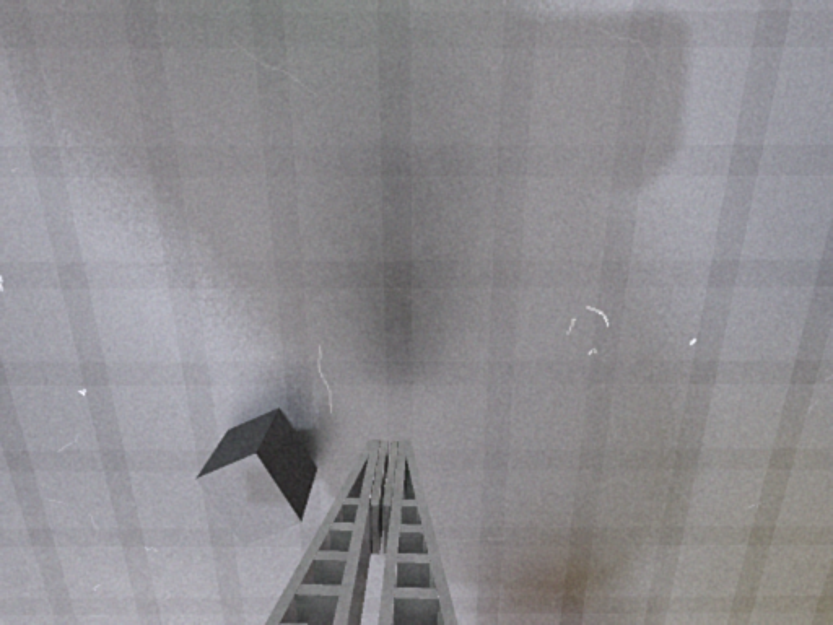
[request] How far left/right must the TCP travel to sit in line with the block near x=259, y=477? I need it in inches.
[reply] From here, 1.6 inches left.
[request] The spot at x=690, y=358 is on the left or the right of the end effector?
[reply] Going by the photo, right.
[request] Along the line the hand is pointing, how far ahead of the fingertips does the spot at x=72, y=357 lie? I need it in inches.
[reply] Estimated 1.2 inches.
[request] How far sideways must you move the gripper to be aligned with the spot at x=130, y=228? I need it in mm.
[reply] Roughly 83 millimetres left for the spot at x=130, y=228.
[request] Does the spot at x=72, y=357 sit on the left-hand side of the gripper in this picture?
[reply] Yep
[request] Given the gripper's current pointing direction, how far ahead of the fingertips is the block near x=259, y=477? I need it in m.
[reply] About 0.005 metres.
